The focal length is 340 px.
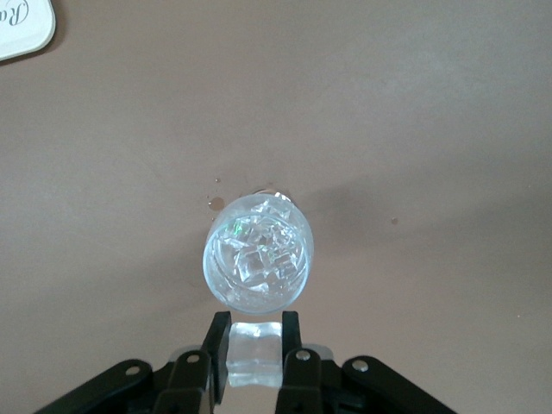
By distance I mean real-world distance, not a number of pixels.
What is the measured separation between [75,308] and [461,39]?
554 millimetres

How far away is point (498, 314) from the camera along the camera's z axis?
39.9 cm

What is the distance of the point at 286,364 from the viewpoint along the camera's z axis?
11.3 centimetres

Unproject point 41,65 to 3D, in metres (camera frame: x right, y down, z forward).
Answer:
(-0.272, -0.164, 0.380)

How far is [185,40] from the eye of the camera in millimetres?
373

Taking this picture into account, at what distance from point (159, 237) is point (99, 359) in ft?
0.591

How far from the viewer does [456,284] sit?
39.6 centimetres

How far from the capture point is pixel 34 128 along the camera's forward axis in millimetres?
389

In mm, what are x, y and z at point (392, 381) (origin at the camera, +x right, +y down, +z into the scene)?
(35, 53, 100)

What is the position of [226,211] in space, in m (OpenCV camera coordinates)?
(-0.038, 0.002, 0.245)

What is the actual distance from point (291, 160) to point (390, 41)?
6.73 inches

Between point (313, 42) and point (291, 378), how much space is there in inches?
14.12

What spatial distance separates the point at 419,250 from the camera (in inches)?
15.47

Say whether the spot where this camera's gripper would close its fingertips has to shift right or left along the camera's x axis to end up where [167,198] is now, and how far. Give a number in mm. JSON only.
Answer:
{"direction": "left", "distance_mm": 119}

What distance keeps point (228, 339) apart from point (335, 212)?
10.44 inches

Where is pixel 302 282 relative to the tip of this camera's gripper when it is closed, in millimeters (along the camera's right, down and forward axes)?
(26, -13, 48)

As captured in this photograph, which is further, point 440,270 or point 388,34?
point 440,270

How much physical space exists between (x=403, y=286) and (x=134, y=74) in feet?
1.313

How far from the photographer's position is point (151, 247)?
1.316ft

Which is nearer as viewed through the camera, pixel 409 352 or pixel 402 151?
pixel 402 151

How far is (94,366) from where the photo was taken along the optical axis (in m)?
0.422

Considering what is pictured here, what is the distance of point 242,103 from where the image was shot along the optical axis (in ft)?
1.243

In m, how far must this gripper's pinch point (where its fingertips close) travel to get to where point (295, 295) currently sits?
0.043

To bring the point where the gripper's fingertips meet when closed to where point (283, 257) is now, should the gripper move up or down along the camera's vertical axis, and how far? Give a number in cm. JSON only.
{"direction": "up", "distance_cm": 2.3}
